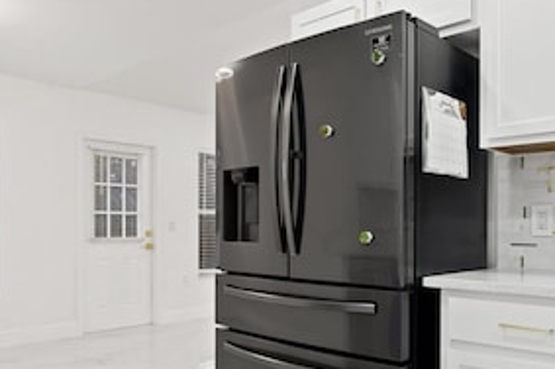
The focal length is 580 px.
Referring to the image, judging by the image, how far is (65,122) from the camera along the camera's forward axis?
569 cm

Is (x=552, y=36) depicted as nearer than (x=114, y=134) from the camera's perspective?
Yes

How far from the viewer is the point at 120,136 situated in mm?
6189

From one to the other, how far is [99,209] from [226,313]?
3942 millimetres

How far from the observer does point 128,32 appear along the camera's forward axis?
4237 millimetres

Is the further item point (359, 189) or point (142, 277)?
point (142, 277)

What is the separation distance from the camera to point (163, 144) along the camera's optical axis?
21.8 ft

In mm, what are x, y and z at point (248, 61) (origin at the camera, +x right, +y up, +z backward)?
(-135, 512, -2491)

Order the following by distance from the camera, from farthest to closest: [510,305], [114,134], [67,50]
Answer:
[114,134], [67,50], [510,305]

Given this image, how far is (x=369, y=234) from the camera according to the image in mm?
2000

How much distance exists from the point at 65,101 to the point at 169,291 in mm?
2422

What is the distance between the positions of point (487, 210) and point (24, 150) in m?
4.39

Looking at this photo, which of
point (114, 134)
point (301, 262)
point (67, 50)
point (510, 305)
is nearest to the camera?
point (510, 305)

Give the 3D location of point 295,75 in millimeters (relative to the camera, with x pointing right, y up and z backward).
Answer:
(58, 411, -2268)

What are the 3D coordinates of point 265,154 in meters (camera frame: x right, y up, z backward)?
(-0.06, 0.12, -2.36)

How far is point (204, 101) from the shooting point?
6.46 m

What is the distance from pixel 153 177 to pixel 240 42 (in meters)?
2.45

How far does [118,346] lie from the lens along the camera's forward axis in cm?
512

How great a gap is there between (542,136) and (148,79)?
13.5 ft

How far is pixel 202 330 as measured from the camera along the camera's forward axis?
237 inches

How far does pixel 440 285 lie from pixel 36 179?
4534mm

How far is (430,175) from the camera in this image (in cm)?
205
